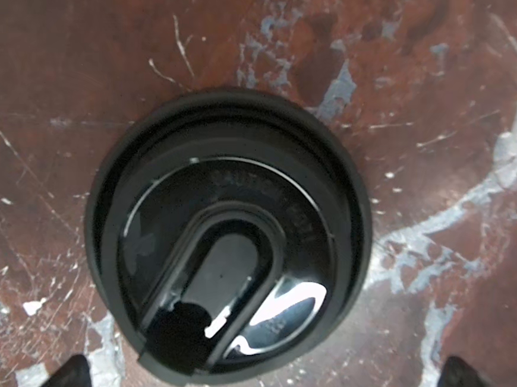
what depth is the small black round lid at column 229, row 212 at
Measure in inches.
Approximately 4.3 in.
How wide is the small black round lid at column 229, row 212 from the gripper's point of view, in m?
Approximately 0.082 m.
